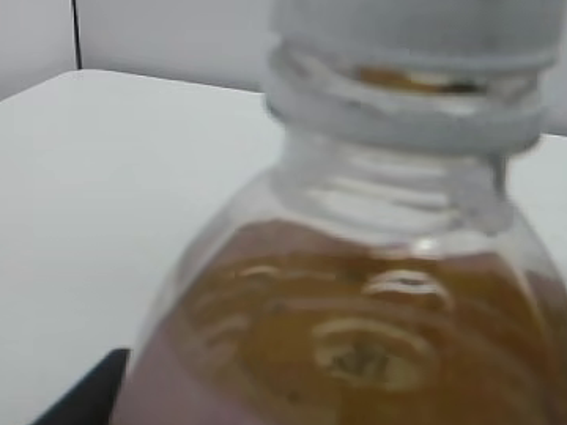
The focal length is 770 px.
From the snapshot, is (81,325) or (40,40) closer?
(81,325)

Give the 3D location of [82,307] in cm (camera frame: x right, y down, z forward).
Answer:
(-10.2, 4.8, 40.6)

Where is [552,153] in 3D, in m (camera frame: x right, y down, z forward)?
(0.214, -0.047, 0.603)

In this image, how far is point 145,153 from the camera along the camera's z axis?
584 mm

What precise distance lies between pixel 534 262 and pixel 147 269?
0.721 feet

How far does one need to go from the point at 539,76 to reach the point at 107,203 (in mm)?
363

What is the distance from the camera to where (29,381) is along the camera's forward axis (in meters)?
0.355

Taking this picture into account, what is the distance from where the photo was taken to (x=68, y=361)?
1.208ft

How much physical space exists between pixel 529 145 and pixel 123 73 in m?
0.387

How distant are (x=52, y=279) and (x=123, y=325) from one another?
0.061 metres

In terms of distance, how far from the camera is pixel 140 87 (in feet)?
2.357

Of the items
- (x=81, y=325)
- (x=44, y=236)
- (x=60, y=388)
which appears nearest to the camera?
(x=60, y=388)

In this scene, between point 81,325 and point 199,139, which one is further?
point 199,139

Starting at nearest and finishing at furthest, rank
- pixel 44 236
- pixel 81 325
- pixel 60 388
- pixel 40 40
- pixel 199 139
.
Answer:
1. pixel 60 388
2. pixel 81 325
3. pixel 44 236
4. pixel 199 139
5. pixel 40 40

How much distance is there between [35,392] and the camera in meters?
0.349

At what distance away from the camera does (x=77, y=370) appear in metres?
0.363

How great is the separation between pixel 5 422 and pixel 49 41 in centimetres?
50.6

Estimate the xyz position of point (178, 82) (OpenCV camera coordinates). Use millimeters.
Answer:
(-98, -123, 733)

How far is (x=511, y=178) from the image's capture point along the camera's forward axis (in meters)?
0.558

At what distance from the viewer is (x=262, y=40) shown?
0.715 m

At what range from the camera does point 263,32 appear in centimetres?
71.1

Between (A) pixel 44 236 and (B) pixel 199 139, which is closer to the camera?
(A) pixel 44 236

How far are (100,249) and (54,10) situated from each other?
0.383 metres
